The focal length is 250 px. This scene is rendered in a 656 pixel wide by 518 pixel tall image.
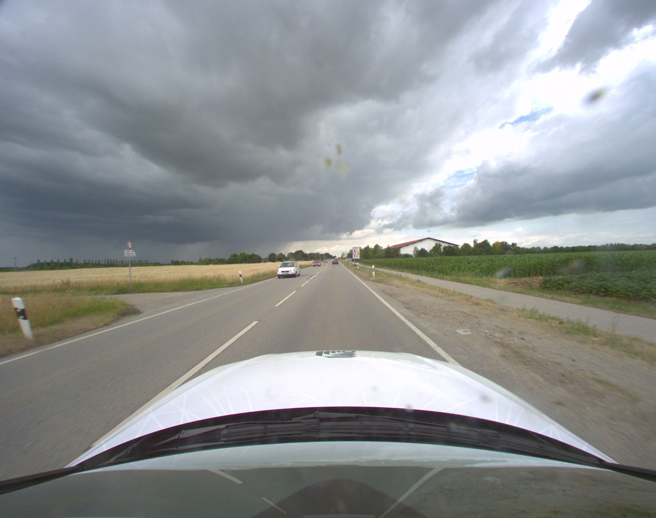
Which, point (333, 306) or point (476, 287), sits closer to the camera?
point (333, 306)

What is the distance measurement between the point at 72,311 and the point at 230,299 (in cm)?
467

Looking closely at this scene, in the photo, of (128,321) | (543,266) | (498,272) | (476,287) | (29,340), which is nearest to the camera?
(29,340)

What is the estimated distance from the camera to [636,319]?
238 inches

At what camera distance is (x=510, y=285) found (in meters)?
12.7

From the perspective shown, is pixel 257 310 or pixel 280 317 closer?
pixel 280 317

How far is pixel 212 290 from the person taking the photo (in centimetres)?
1498

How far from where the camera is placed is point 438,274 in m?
21.0

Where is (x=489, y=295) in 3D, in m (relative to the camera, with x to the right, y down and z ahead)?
(6.53, 1.54, 10.21)

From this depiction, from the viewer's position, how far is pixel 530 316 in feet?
19.2

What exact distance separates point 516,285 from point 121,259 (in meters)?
23.0

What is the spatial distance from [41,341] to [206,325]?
3.19 metres

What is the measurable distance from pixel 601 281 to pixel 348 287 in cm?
986

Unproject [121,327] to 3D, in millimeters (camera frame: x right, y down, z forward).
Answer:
(-5417, 1774, 6307)

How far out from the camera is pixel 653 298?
747cm

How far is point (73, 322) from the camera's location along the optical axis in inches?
266

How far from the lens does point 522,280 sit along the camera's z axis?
47.8ft

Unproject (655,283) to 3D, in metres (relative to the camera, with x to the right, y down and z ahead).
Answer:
(10.60, 0.85, 8.06)

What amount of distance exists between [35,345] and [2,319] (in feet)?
8.17

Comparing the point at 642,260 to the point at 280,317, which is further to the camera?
the point at 642,260

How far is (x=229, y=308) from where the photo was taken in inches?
317

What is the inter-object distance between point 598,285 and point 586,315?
3841 millimetres

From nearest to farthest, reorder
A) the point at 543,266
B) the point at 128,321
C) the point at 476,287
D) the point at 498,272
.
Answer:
the point at 128,321, the point at 476,287, the point at 543,266, the point at 498,272
